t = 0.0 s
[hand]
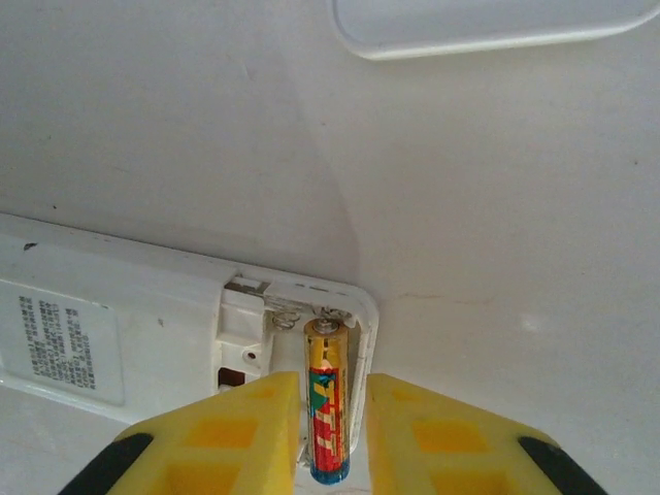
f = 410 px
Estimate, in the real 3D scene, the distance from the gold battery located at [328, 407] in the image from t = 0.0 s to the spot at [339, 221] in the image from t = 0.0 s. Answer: roughly 1.7 inches
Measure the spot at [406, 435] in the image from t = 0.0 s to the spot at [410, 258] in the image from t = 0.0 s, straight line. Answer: roughly 1.7 inches
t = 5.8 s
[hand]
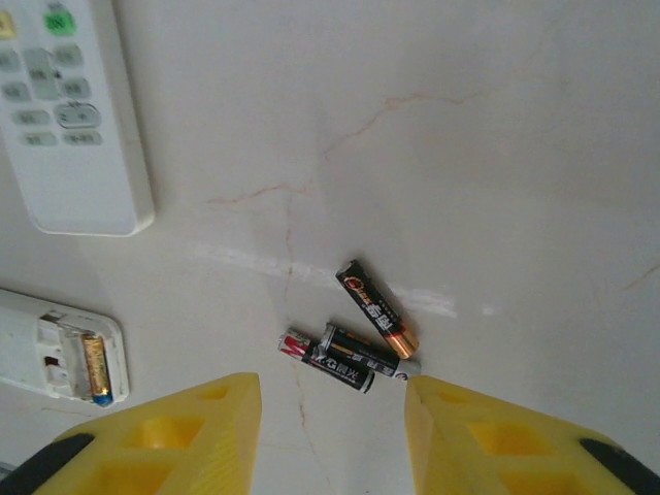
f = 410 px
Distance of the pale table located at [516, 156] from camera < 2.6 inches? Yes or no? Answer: no
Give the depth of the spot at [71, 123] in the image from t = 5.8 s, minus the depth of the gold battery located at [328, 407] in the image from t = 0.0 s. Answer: 2.1 inches
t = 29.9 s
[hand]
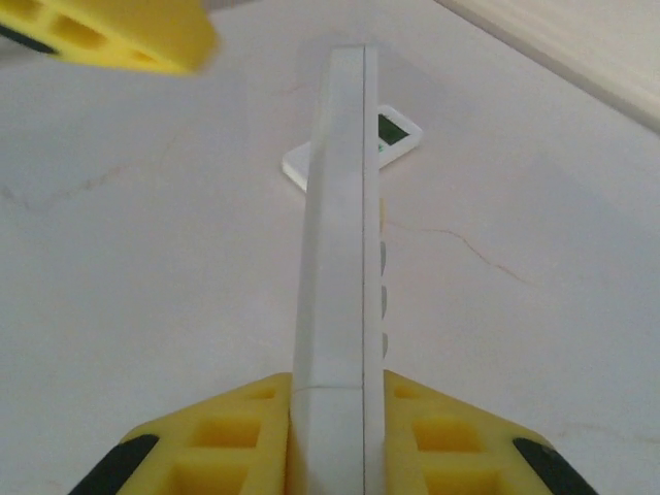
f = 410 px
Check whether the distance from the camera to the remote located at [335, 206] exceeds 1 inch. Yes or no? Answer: yes
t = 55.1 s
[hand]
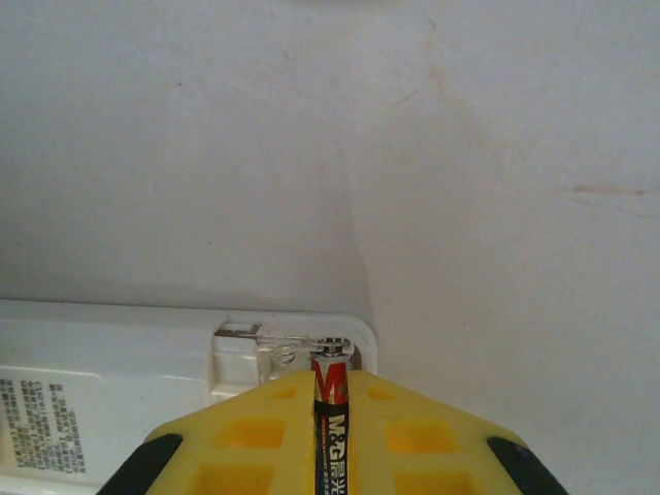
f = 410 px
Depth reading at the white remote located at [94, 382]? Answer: roughly 3.8 inches
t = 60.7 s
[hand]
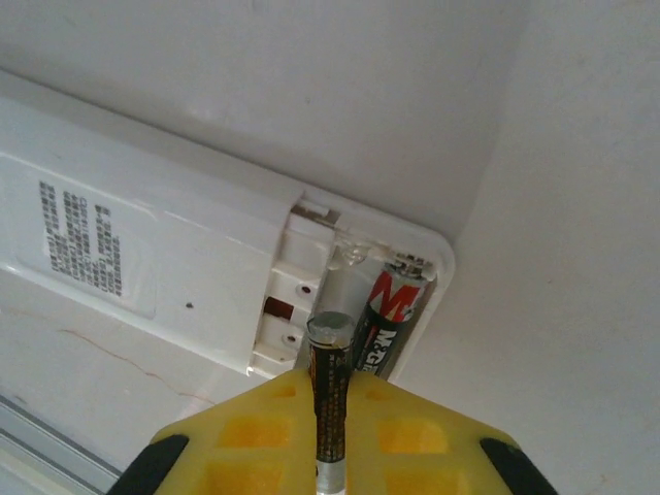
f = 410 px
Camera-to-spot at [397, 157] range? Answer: roughly 3.3 inches
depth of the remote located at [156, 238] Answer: roughly 3.5 inches
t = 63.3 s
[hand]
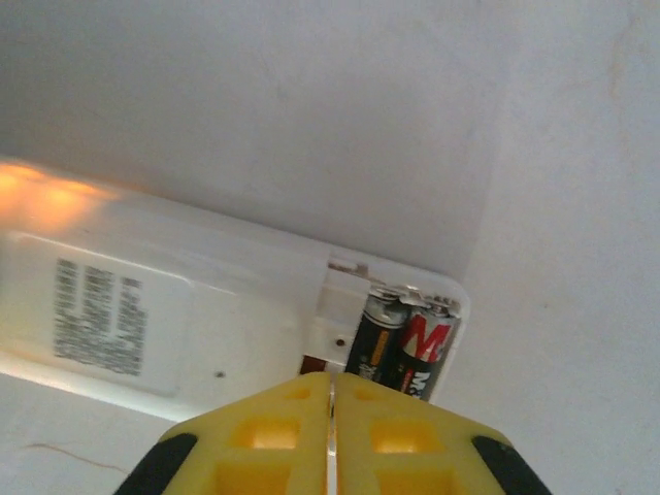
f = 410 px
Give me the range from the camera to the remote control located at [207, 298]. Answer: roughly 3.4 inches
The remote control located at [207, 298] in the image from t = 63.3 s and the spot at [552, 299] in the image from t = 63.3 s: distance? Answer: roughly 3.3 inches
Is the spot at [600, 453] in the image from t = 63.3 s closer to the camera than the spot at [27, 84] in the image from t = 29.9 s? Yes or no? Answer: yes
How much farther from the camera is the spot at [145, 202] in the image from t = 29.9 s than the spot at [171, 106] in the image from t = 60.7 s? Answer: 8.9 inches
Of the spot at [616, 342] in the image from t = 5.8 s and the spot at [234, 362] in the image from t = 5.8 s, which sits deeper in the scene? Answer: the spot at [234, 362] in the image from t = 5.8 s
